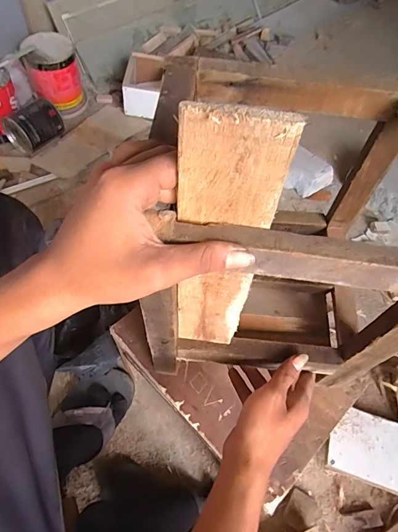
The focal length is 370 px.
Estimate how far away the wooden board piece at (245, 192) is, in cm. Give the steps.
Edge pixels: (242, 105), (219, 343)
True span ≈ 19.5 cm
Span in pixels = √((242 − 219)² + (343 − 105)²) = 239 px
Depth = focal length × true span / span in pixels = 370 × 19.5 / 239 = 30.2 cm
